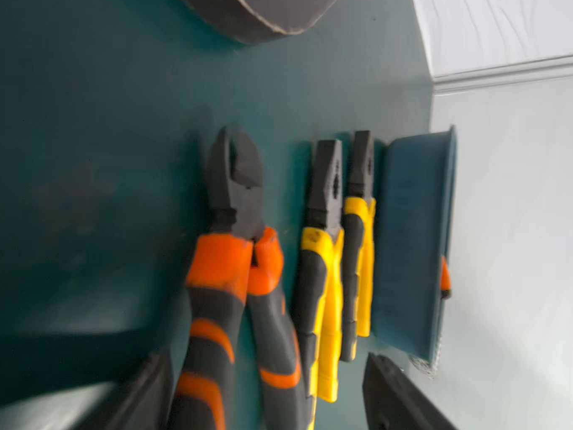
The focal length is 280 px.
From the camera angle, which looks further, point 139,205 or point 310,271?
point 310,271

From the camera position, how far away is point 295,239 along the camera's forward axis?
169 millimetres

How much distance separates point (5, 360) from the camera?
0.059m

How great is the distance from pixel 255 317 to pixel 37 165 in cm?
9.5

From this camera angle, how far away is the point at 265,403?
147 mm

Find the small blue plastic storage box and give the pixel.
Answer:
[411,237]

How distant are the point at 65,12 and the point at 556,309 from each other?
813 mm

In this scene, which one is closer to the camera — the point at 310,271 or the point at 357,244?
the point at 310,271

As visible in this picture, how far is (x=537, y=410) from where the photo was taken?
1.977 feet

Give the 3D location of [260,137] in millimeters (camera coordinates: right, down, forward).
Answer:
(-13, -34, 130)

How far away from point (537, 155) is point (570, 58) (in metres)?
0.173

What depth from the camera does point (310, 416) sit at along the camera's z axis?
0.169m

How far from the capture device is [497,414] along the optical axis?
2.083ft

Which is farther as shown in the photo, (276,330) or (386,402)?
(276,330)

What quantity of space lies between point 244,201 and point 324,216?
77mm

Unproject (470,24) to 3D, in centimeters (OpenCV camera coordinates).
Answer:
(30.7, -30.0, 48.9)

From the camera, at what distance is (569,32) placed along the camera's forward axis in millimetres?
500

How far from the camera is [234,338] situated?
90 millimetres
